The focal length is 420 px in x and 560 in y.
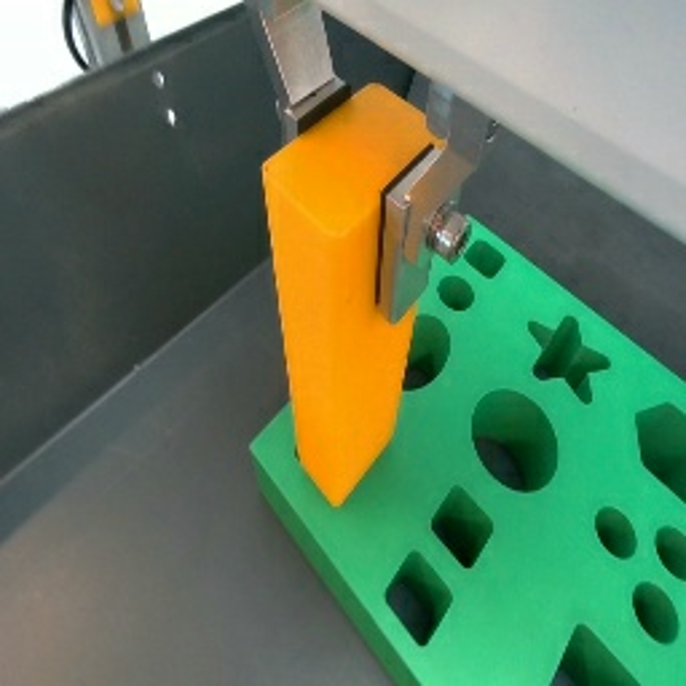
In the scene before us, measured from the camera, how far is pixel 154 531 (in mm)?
269

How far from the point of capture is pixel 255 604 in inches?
9.93

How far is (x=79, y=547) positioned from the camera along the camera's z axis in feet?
0.86

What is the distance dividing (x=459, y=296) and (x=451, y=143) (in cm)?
23.0

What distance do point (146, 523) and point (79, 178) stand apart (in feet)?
0.56

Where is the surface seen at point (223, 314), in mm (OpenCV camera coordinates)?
(-95, -18, 355)

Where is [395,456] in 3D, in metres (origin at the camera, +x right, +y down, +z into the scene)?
(0.035, 0.050, 0.246)

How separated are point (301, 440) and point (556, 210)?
0.29 metres

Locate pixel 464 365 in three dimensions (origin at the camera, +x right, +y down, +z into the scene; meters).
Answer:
(0.086, 0.011, 0.277)

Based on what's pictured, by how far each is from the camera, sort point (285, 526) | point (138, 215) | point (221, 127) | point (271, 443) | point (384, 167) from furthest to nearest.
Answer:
point (221, 127) → point (138, 215) → point (285, 526) → point (271, 443) → point (384, 167)

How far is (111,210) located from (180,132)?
0.207ft

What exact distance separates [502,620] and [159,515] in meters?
0.21

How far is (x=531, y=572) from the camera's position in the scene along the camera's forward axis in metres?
0.22

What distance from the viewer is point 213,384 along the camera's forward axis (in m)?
0.32

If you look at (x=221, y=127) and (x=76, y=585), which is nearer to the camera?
(x=76, y=585)

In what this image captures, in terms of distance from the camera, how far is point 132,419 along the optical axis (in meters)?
0.31

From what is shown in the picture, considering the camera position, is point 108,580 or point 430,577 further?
point 108,580

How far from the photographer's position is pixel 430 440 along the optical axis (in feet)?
0.82

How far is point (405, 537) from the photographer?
22.5 cm

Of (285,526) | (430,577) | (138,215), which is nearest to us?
(430,577)

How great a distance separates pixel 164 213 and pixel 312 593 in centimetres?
22.3

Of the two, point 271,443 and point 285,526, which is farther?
point 285,526

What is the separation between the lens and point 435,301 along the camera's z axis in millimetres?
302
